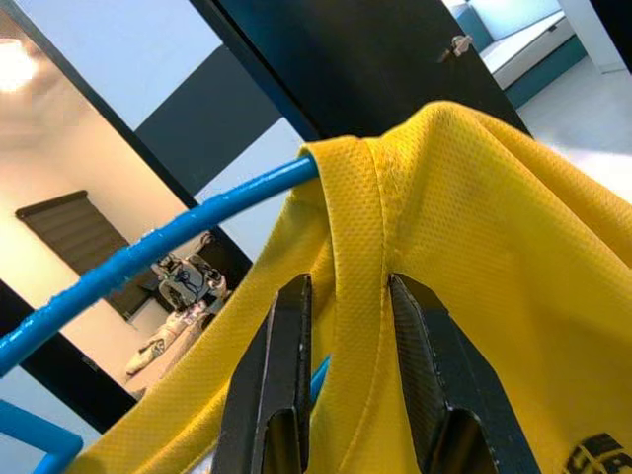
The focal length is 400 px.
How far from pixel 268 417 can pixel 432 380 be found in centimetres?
3.1

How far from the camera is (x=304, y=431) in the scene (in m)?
0.071

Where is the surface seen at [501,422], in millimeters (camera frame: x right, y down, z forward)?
(32, 32, 67)

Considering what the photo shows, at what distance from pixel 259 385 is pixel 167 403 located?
0.058 metres

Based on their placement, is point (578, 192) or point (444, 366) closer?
point (444, 366)

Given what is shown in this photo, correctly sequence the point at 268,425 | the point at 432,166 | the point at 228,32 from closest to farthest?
1. the point at 268,425
2. the point at 432,166
3. the point at 228,32

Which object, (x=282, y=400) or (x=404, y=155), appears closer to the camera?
(x=282, y=400)

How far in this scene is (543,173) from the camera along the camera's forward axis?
0.109 meters

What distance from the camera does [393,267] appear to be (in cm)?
10.5

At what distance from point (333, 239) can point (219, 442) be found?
0.178ft

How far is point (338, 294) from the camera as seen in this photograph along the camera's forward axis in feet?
0.340

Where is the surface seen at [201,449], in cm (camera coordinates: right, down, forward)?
(-3.2, 6.2, 11.4)

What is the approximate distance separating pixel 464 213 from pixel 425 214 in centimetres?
1.1

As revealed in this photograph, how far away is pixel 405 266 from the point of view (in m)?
0.108

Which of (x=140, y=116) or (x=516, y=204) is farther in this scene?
(x=140, y=116)

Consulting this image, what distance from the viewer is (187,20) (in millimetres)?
931

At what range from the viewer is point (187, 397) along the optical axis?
0.375ft

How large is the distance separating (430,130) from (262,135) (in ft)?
2.907

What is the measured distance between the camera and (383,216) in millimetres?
103

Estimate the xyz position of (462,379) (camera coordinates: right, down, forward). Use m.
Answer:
(0.027, 0.027, 0.074)

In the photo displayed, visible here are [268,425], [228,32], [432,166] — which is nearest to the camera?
[268,425]

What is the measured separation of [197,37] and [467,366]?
1.031 meters

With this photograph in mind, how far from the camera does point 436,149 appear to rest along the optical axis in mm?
99
